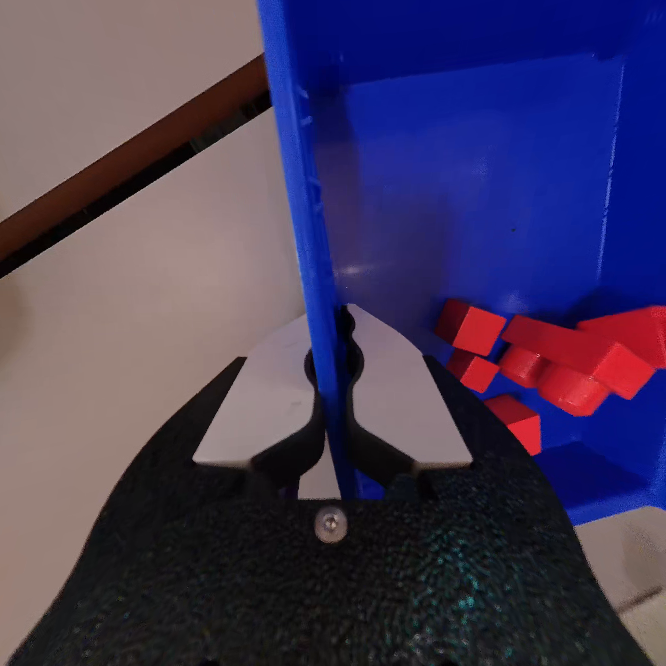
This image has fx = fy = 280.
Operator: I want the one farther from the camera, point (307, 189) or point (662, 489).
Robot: Point (662, 489).
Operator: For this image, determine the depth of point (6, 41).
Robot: 127 mm.
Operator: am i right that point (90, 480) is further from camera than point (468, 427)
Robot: Yes.
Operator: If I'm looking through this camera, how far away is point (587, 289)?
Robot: 190 mm.
